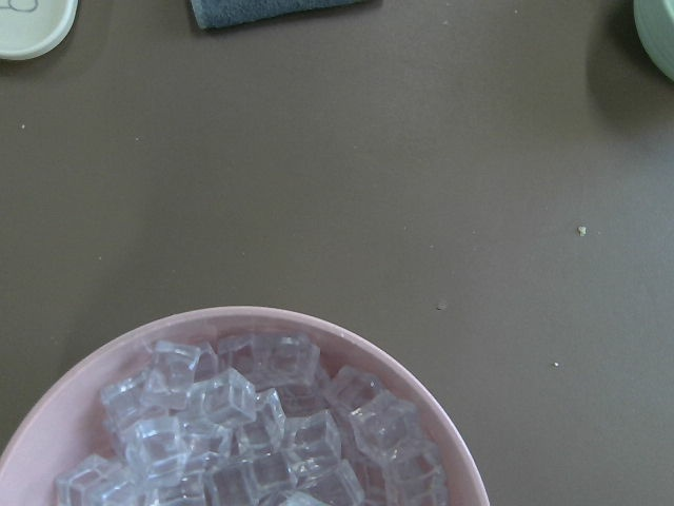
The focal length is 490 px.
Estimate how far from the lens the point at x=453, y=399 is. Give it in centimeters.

Looks like 28.8 centimeters.

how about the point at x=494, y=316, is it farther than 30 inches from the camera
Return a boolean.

false

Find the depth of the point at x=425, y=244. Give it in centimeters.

29.8 centimeters or so.

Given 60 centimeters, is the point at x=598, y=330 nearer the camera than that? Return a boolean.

true

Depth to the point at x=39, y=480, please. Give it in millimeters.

Around 205 millimeters.

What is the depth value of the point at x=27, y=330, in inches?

Roughly 11.4 inches.

